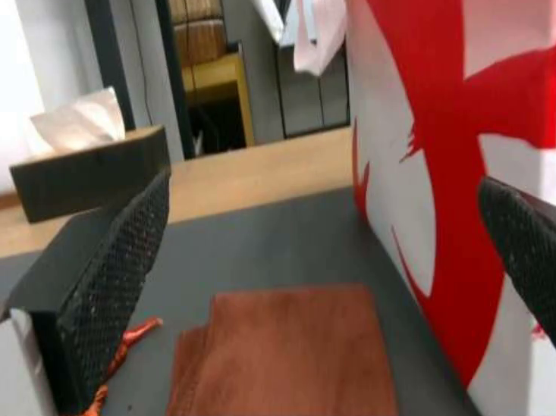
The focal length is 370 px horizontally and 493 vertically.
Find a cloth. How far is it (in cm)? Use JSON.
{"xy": [298, 353], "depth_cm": 25.0}
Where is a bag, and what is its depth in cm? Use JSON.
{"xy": [501, 36], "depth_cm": 15.2}
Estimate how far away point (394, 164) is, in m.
0.27
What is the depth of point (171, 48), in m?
1.29
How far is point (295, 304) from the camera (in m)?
0.29
